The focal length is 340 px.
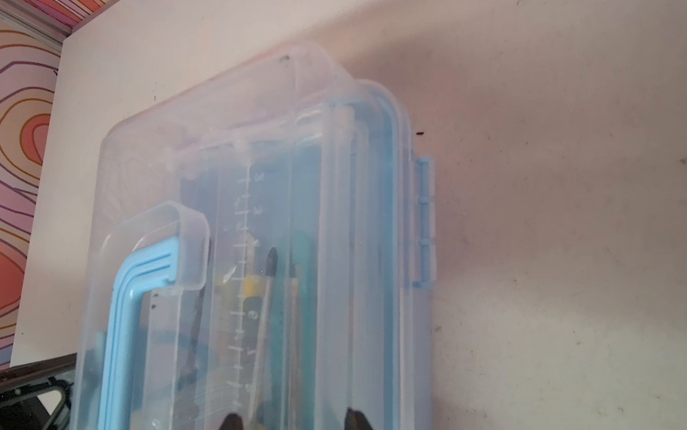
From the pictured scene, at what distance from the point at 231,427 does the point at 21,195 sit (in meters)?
0.732

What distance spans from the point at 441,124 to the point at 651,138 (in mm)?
89

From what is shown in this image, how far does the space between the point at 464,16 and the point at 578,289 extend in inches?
6.16

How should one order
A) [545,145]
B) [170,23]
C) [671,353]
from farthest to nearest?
[170,23] → [545,145] → [671,353]

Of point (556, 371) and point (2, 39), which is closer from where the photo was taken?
point (556, 371)

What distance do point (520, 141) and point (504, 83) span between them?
0.033 metres

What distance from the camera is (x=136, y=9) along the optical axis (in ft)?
1.428

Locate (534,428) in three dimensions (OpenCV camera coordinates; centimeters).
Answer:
(8.8, 9.4, 16.8)

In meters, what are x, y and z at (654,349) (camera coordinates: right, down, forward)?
(0.126, 0.053, 0.158)

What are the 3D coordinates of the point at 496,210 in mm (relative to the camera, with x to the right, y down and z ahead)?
(79, -1, 194)

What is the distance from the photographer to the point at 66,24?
0.571 meters

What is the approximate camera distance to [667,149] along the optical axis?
0.171m

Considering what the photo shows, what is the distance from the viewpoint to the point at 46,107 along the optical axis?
0.574 meters

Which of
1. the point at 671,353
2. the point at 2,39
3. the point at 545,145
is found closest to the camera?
the point at 671,353

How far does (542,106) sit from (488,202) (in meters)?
0.052

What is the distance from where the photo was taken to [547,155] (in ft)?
0.622

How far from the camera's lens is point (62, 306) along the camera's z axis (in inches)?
15.95

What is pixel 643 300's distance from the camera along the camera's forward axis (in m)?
0.163

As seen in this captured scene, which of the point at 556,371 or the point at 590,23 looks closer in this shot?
the point at 556,371

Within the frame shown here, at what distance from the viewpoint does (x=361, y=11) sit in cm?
25.9

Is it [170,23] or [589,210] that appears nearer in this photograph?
[589,210]

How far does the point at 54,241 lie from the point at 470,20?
0.583 meters

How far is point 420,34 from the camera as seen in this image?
23.4 centimetres
